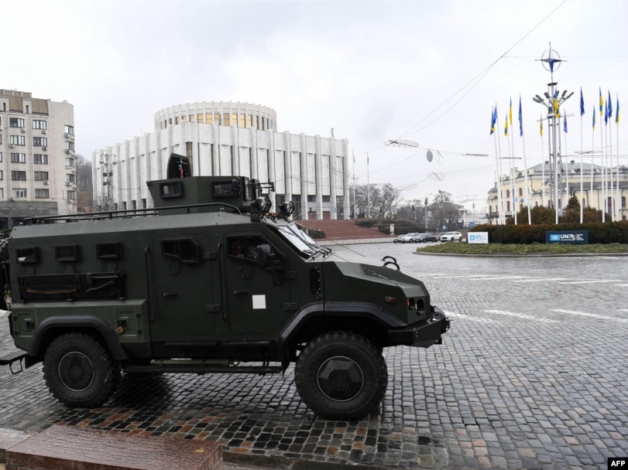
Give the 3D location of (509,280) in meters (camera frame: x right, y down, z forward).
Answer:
(6.85, 1.59, 19.28)

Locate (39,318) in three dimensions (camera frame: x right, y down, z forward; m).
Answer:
(-3.30, 1.00, 6.18)

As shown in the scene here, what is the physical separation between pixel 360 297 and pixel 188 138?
5613cm

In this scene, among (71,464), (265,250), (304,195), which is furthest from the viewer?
(304,195)

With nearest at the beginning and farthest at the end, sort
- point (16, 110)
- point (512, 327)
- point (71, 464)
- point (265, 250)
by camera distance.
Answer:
point (71, 464) < point (265, 250) < point (512, 327) < point (16, 110)

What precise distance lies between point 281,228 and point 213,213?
2.64 feet

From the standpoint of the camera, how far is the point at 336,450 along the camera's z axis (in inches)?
196

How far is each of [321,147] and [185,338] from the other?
68932 mm

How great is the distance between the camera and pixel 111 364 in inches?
242

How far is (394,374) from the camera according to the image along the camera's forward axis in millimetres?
7651

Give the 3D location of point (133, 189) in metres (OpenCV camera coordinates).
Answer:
(-22.58, -5.78, 65.26)

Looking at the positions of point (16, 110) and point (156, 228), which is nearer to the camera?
point (156, 228)

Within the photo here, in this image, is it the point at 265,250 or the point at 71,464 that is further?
the point at 265,250

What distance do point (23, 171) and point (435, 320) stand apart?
59488 millimetres

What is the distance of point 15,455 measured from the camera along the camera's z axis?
3.39 meters

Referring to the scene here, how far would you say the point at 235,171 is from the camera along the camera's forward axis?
62270mm

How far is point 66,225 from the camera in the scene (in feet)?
20.9

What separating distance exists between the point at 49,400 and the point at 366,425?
404cm

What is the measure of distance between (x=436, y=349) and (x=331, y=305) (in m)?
4.13

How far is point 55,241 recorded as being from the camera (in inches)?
242

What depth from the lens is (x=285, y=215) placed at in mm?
7089

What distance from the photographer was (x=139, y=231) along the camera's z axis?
6.04 meters

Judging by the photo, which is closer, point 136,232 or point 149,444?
point 149,444
